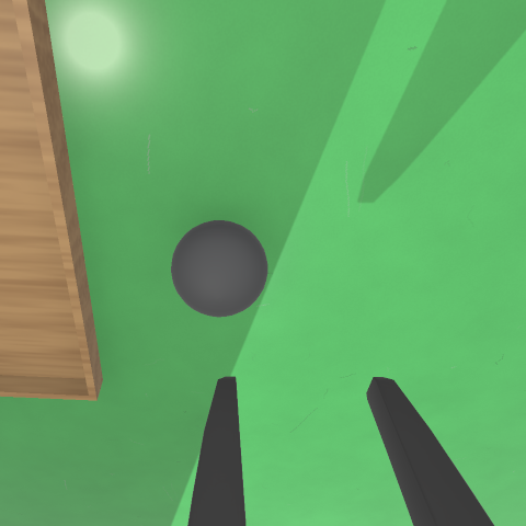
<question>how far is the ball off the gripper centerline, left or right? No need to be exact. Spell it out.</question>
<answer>left twenty-eight millimetres</answer>
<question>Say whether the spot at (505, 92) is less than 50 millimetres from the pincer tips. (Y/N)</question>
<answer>N</answer>
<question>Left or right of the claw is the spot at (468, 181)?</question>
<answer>right</answer>
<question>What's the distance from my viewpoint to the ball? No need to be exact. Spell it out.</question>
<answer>one hundred thirty-nine millimetres</answer>
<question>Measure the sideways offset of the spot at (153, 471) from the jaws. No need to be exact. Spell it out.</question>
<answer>left seventy-five millimetres</answer>
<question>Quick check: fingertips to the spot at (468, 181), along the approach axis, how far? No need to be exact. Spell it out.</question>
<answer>sixty-seven millimetres</answer>
